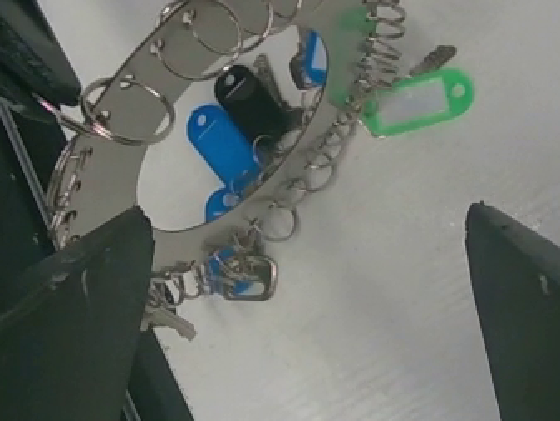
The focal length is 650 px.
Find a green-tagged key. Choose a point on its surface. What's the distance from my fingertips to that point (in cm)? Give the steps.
Where the fingertips would meet: pixel (308, 225), depth ≈ 14.9 cm
Green-tagged key: pixel (429, 99), depth ≈ 28.1 cm
Ahead = object depth - fingertip depth = 28.1 - 14.9 = 13.2 cm
Right of the fingertips ≈ 5.1 cm
Down from the fingertips ≈ -3.9 cm
Straight-line distance = √(ahead² + right² + down²) = √(13.2² + 5.1² + (-3.9)²) = 14.7 cm
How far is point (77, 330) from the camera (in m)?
0.101
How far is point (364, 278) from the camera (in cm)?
27.6
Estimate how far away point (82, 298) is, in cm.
10.3
